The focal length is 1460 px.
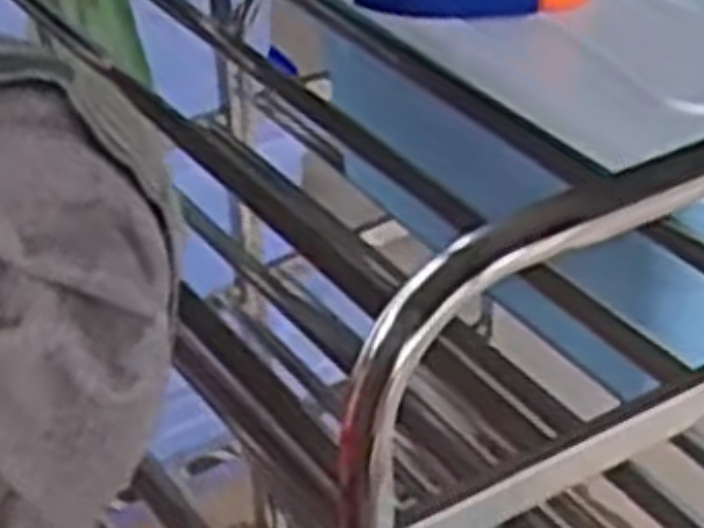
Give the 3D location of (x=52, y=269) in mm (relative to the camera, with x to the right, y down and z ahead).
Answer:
(-85, 2, 419)

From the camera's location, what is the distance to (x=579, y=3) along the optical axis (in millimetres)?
818

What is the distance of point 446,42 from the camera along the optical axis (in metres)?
0.85

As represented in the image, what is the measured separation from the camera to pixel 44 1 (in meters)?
0.97

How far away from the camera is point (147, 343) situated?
433 millimetres

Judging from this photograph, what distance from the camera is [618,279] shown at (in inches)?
29.66

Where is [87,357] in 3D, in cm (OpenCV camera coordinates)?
(-7.7, 2.7, 42.9)

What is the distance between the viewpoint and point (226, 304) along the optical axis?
1171 millimetres

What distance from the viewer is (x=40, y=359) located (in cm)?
42.5

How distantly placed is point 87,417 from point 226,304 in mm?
731

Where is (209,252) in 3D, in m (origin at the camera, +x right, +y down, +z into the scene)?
(-0.111, -0.009, 1.149)

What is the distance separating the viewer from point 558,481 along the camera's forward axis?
0.55 metres

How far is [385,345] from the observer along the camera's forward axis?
46.8 cm
